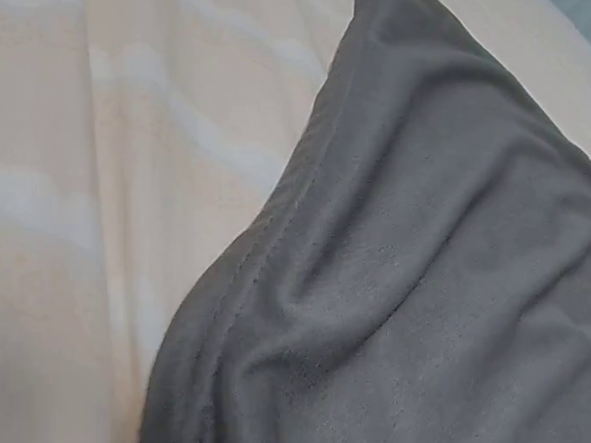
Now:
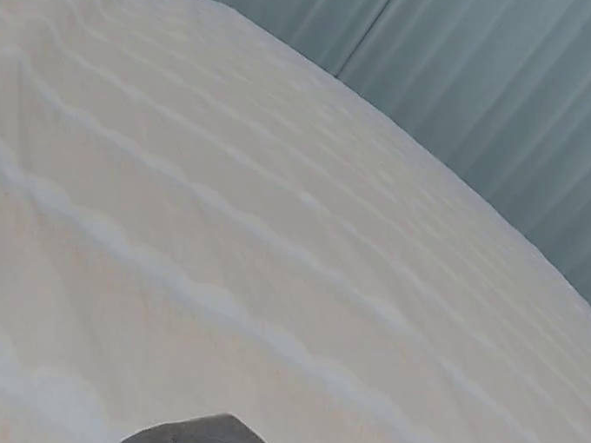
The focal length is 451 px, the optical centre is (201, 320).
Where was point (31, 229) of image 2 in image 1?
out of view
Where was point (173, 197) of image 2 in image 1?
out of view
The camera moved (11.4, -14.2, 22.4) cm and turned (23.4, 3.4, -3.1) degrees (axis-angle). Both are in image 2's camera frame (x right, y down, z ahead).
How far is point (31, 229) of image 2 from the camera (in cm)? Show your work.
In image 1: out of view, so can't triangulate
Estimated depth ≈ 15.0 cm
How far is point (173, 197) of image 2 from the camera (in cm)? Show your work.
In image 1: out of view, so can't triangulate
Estimated depth ≈ 21.1 cm
